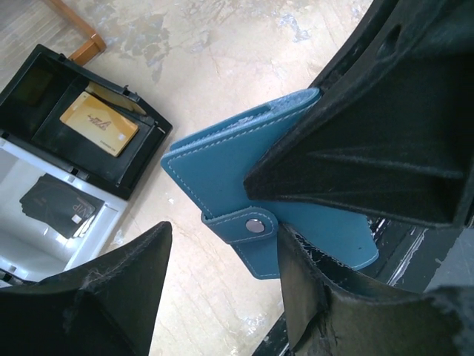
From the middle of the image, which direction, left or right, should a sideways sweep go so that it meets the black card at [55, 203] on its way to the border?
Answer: left
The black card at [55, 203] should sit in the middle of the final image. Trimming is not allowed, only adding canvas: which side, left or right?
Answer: left
